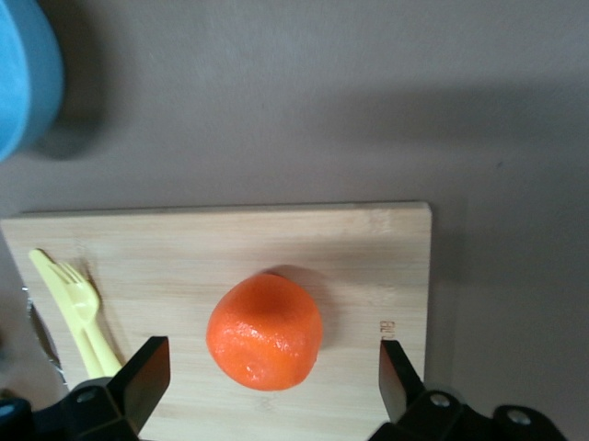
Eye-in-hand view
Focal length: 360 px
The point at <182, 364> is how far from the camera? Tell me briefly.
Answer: Approximately 307 millimeters.
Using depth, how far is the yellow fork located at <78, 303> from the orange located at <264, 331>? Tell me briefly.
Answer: Around 181 millimeters.
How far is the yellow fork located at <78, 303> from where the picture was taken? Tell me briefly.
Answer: Roughly 291 millimeters.
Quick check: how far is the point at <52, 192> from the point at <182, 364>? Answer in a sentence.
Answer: I'd say 177 millimeters.
